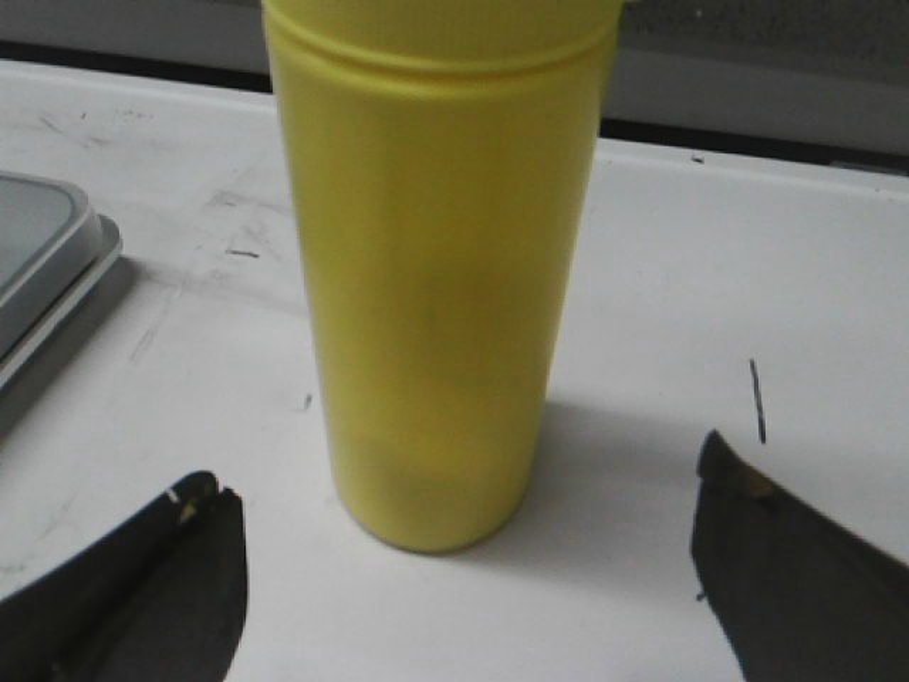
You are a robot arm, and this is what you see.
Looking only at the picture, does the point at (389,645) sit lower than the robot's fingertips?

Yes.

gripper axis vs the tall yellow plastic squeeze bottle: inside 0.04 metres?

No.

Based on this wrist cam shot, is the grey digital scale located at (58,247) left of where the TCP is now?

Yes.

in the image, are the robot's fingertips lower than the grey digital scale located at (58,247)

Yes.

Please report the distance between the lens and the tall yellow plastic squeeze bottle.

0.112 metres.

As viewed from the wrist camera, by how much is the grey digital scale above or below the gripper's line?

0.011 metres up.

